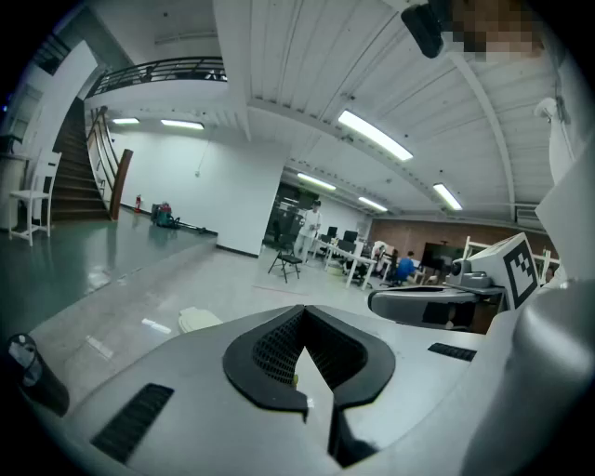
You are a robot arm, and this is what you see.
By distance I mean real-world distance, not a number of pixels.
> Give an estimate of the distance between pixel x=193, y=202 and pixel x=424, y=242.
6.67 meters
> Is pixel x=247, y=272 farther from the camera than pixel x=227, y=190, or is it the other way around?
pixel x=227, y=190
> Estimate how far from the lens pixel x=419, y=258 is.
3.81 meters
